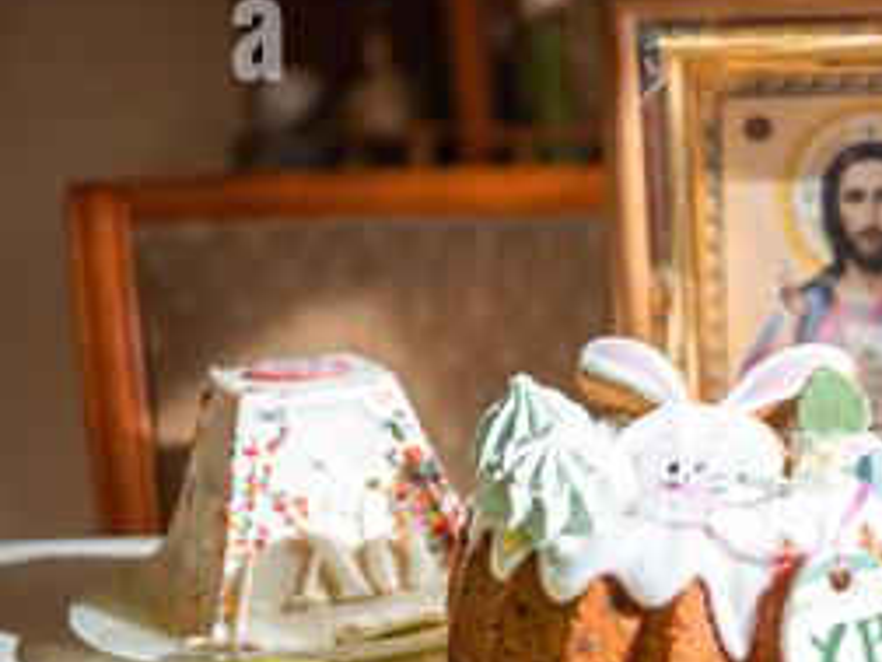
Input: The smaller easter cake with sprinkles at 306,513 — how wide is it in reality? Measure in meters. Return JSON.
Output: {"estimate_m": 0.127}
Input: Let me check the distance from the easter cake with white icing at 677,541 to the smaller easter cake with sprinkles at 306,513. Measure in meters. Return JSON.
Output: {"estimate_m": 0.224}
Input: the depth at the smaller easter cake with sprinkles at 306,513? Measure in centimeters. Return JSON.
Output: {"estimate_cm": 107.8}
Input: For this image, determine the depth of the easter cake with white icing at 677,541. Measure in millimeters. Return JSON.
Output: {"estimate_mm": 924}
